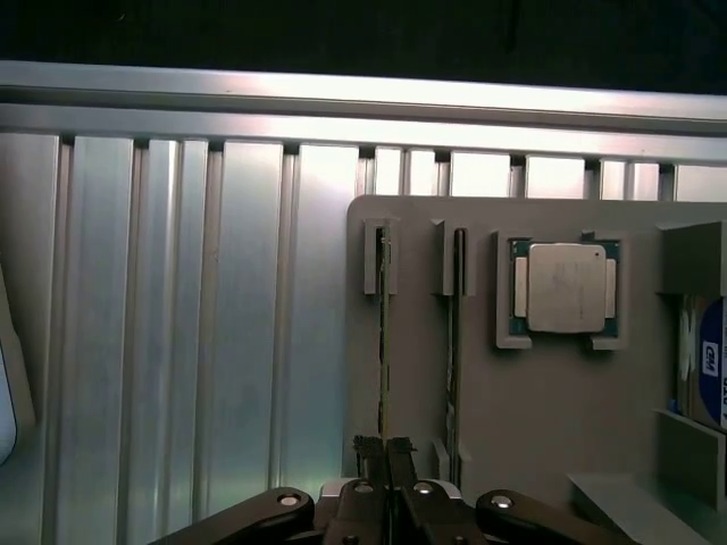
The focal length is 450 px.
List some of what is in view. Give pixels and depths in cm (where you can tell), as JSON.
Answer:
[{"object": "processor chip", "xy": [566, 288], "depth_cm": 21.3}, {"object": "ram", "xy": [384, 329]}]

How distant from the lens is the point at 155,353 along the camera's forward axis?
23.4 centimetres

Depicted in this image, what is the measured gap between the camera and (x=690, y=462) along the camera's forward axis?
206mm

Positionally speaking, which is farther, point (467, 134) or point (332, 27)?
point (332, 27)

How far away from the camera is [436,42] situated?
42.86 inches

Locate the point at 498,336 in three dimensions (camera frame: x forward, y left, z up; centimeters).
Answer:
(21.7, -6.6, -2.9)

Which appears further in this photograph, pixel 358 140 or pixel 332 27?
pixel 332 27

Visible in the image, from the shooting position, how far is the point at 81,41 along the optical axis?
1071 millimetres

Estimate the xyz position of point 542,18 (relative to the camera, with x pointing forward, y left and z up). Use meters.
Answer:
(1.100, -0.447, 0.645)

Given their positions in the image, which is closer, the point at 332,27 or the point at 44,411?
the point at 44,411

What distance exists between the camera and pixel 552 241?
22.8 centimetres

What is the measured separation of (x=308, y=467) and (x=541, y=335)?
5.43 inches

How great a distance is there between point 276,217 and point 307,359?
0.076 metres

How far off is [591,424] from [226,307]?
0.649ft

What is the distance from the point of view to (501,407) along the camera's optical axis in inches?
8.90

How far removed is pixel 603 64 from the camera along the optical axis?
1.099 meters

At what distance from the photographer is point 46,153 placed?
0.233 m

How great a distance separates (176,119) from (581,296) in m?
0.224
